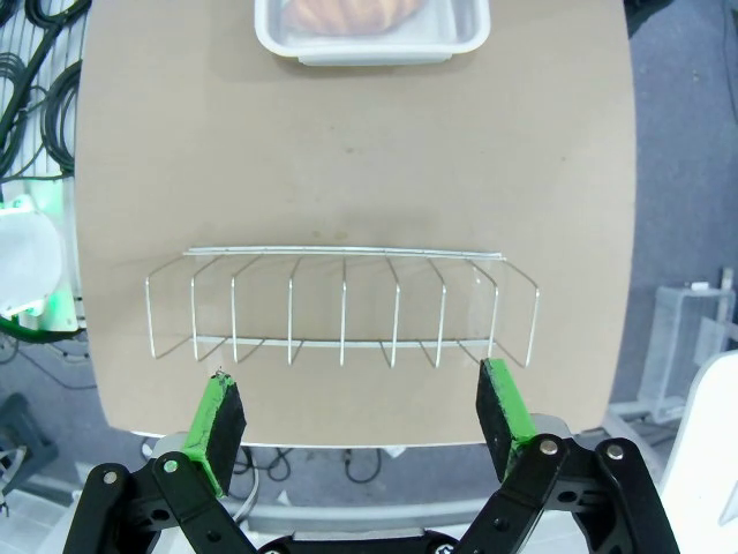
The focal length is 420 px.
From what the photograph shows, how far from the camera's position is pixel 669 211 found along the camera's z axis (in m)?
1.30

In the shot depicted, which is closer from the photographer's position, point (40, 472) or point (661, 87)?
point (661, 87)

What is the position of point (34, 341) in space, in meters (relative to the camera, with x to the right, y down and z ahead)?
(-0.541, 0.091, 0.506)

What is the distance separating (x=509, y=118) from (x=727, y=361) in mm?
495

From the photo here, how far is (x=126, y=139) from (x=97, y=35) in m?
0.15

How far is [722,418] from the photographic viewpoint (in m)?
0.48

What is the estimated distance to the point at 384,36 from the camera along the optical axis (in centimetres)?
35.4

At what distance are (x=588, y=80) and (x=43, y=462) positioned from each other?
2.20 meters

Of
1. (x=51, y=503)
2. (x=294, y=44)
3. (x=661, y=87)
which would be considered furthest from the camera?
(x=51, y=503)

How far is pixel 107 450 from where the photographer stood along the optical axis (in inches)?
55.89

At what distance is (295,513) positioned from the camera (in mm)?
1489

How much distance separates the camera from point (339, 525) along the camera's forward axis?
1.47m

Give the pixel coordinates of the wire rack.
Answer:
[344, 305]

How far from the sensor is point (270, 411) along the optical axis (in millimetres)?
409

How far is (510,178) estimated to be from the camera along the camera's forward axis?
14.92 inches

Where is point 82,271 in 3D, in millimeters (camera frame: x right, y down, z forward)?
(-316, -13, 378)

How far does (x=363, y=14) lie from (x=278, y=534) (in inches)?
65.32

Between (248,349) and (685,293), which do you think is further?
(685,293)
